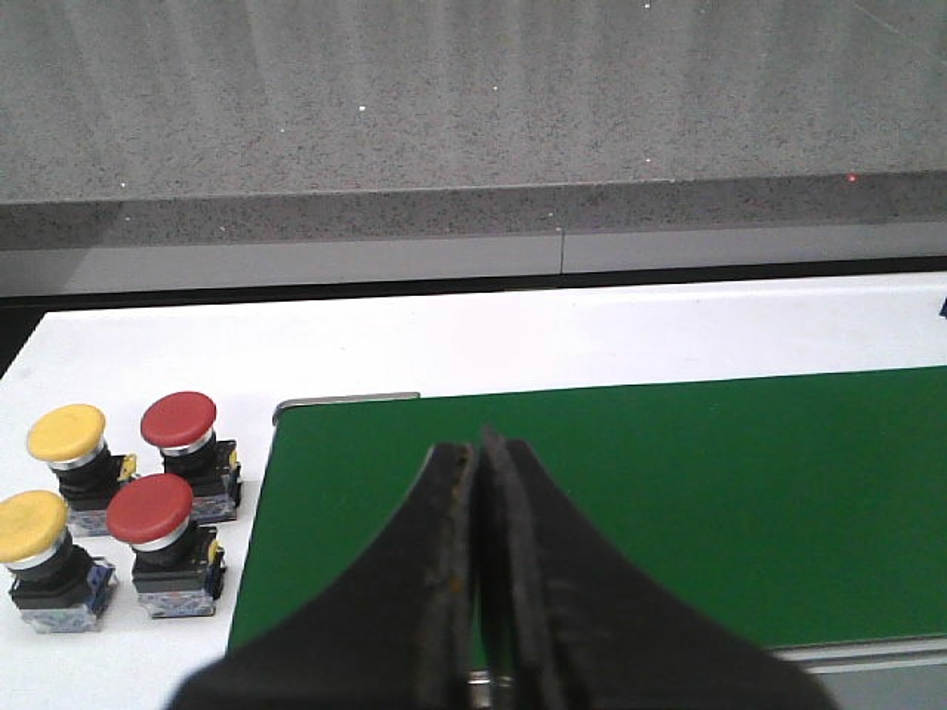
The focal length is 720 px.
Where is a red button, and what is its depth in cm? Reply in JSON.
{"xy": [179, 417], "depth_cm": 38.3}
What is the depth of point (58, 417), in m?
0.39
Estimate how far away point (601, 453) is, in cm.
36.4
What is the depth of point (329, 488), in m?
0.35
